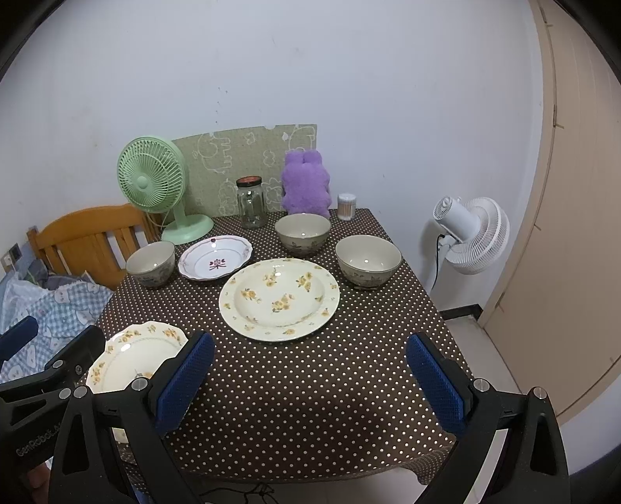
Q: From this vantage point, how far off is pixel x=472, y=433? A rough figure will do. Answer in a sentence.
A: Along the camera's viewing axis, pixel x=472, y=433 is 4 centimetres out.
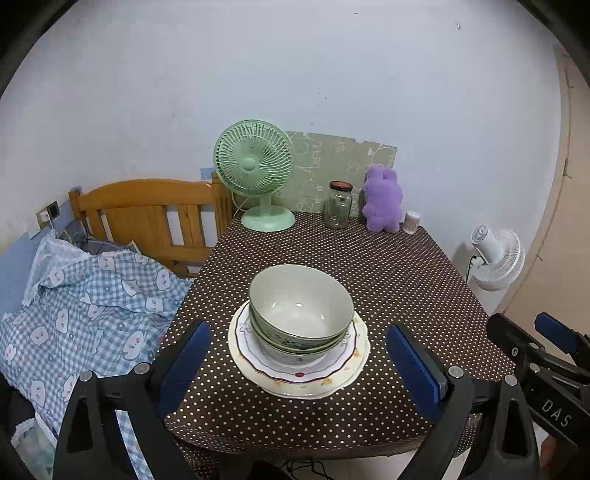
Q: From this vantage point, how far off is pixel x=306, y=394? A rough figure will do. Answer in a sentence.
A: Along the camera's viewing axis, pixel x=306, y=394 is 24 centimetres out.
